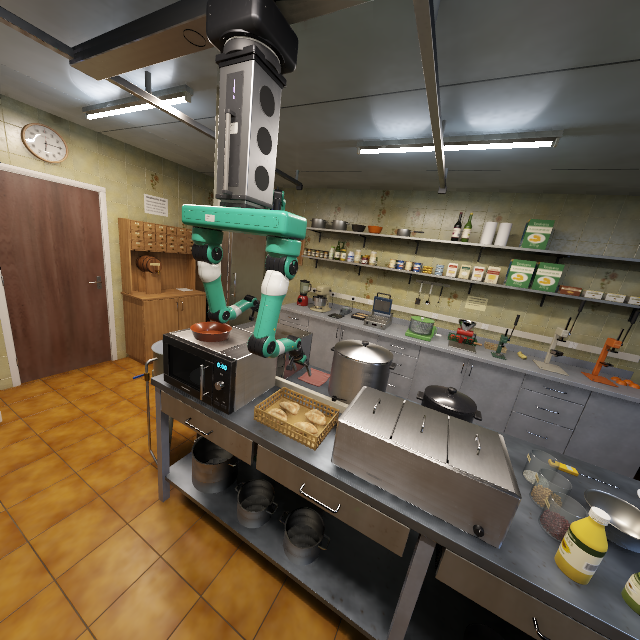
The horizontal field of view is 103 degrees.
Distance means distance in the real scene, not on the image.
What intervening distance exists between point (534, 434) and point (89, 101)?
15.637 feet

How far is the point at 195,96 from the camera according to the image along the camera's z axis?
169.9 cm

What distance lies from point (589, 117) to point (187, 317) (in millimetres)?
4108

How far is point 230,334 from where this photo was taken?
1456mm

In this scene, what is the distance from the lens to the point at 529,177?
2.250 metres

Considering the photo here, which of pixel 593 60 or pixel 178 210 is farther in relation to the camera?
pixel 178 210

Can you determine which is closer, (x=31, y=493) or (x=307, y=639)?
(x=307, y=639)

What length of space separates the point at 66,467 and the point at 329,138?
10.210ft

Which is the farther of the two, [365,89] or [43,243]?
[43,243]

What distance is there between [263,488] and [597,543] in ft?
4.781

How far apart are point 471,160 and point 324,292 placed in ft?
6.732

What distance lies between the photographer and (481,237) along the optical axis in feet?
9.092

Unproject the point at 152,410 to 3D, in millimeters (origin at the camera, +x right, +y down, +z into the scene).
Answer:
(-1625, 878, 2476)

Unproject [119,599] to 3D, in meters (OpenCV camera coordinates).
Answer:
(-0.941, 1.311, 1.198)

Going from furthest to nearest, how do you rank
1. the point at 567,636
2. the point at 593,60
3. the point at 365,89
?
the point at 365,89
the point at 593,60
the point at 567,636

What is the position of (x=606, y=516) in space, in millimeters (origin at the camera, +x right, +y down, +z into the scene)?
(783, 537, 697)

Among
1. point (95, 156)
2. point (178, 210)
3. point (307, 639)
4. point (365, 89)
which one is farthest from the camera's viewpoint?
point (178, 210)

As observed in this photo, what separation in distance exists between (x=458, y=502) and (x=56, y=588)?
186.0 centimetres

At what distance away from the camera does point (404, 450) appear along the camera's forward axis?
0.861 m

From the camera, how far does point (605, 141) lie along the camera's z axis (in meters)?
1.555

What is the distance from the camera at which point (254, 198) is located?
3.023 ft

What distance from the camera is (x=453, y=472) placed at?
0.799 meters

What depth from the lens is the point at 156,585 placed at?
1.262 meters
